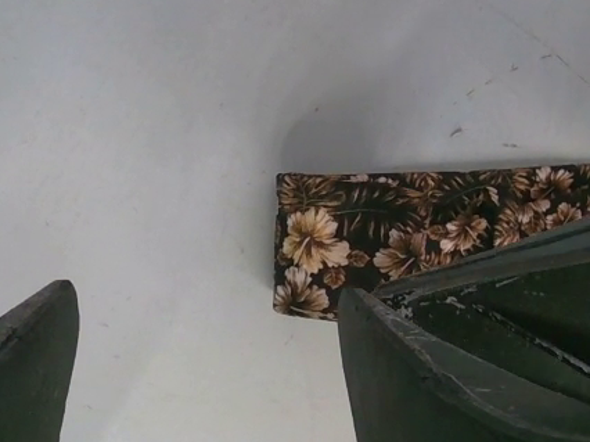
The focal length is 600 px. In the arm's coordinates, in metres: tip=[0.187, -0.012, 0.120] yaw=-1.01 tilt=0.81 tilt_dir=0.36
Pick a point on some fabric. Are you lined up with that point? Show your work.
Fabric: at (373, 227)
Going straight down, the gripper lands at: (150, 249)
Error right in the picture ≈ 0.097 m
Error up in the picture ≈ 0.008 m
Picture right, in the arm's axes = (cos(yaw), sin(yaw)) = (cos(-1.01), sin(-1.01)) = (0.532, -0.847)
Picture up, in the arm's axes = (-sin(yaw), cos(yaw)) = (0.847, 0.532)
Move = error right × picture right + error up × picture up = 0.097 × (0.532, -0.847) + 0.008 × (0.847, 0.532) = (0.058, -0.078) m
New position = tip + move = (0.187, -0.012) + (0.058, -0.078) = (0.245, -0.090) m
Length of the move = √(0.058² + (-0.078)²) = 0.097 m
Lined up (within 0.02 m)? 0.097 ≥ 0.02, so no
